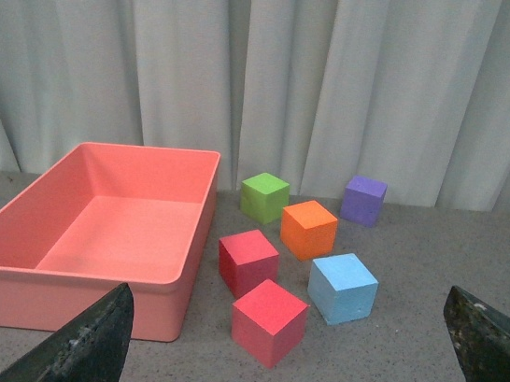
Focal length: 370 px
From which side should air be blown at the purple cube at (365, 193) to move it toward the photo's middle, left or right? Right.
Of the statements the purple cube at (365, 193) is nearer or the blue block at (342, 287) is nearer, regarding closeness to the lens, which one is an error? The purple cube is nearer.
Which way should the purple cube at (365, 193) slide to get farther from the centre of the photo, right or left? Right.
